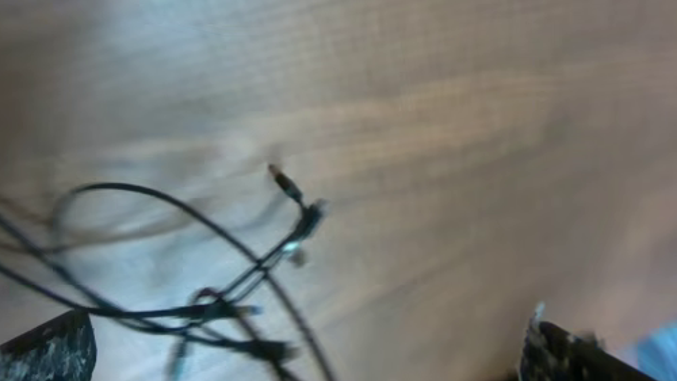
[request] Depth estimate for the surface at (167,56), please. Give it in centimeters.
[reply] 25.5
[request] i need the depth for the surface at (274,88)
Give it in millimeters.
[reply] 291
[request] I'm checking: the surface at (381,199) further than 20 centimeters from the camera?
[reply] Yes.
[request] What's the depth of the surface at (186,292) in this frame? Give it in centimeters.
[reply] 31.5
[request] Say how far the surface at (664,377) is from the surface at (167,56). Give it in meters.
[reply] 1.175
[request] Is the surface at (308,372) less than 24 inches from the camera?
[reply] Yes.
